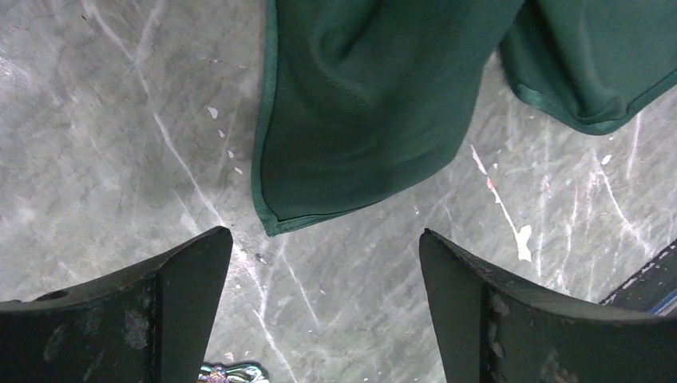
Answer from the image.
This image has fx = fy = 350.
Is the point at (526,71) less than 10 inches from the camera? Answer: Yes
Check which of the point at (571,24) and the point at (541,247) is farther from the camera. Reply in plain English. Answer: The point at (541,247) is the more distant one.
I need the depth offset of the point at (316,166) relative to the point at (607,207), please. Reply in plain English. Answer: Depth difference is -3 inches.
